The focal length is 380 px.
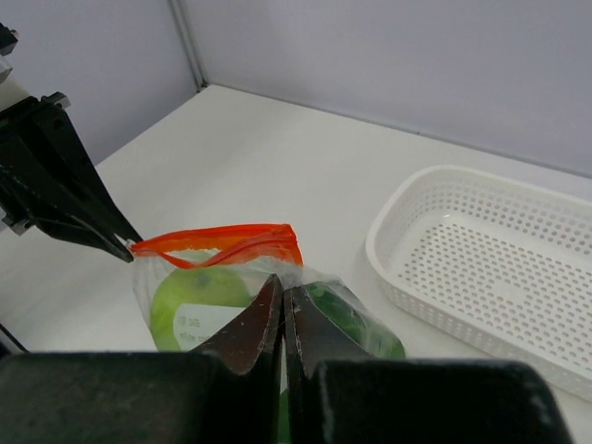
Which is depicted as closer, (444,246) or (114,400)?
(114,400)

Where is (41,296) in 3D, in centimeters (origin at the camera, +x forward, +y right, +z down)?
(58.9, -40.3, 11.7)

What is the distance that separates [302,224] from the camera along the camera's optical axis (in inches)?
24.77

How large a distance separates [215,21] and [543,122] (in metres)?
0.73

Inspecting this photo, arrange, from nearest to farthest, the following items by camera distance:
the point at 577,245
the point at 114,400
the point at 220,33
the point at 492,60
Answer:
the point at 114,400, the point at 577,245, the point at 492,60, the point at 220,33

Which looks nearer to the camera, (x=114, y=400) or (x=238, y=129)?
(x=114, y=400)

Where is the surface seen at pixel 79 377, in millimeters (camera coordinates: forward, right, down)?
(32, -19, 14)

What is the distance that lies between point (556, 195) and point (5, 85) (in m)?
0.59

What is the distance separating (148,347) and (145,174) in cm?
39.6

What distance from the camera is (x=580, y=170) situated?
2.130 feet

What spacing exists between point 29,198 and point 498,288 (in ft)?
1.73

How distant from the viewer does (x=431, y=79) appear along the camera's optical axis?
698 mm

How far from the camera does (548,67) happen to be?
582 millimetres

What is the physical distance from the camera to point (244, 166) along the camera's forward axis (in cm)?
75.6

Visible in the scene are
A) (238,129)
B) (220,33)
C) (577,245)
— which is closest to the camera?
(577,245)

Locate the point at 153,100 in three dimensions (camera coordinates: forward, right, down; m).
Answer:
(0.976, -0.366, -0.313)

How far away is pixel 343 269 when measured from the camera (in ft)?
1.83

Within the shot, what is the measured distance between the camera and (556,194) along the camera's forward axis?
497mm

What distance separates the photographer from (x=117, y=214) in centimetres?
30.3

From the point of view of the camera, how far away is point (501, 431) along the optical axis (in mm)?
30

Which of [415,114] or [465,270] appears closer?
[465,270]

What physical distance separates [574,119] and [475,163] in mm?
157

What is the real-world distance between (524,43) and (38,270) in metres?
0.86
